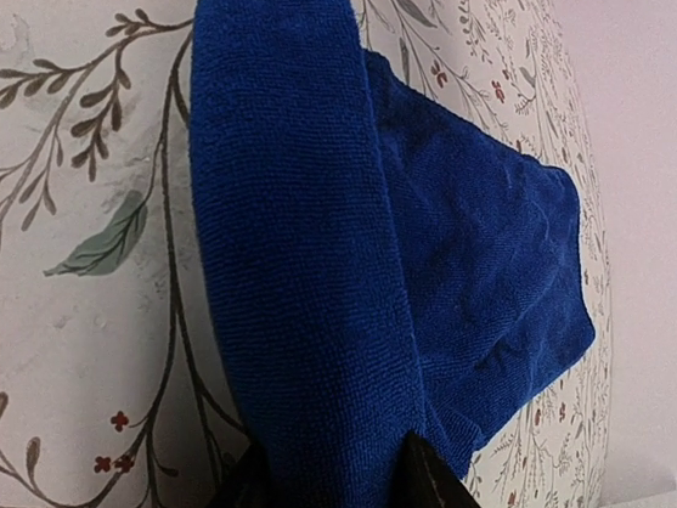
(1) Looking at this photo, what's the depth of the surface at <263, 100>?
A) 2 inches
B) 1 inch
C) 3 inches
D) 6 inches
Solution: C) 3 inches
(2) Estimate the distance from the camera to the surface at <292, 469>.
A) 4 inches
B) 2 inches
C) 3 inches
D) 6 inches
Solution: C) 3 inches
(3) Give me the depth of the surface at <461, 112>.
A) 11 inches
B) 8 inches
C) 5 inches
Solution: B) 8 inches
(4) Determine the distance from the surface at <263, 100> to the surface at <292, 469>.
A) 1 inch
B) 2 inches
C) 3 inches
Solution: C) 3 inches
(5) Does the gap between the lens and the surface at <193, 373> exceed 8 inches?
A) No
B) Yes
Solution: A) No
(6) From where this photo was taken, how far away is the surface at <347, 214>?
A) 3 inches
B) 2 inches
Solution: A) 3 inches
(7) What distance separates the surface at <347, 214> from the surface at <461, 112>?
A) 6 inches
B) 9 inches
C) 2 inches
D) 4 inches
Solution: A) 6 inches
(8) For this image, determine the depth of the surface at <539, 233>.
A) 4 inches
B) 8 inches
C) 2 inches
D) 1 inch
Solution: B) 8 inches
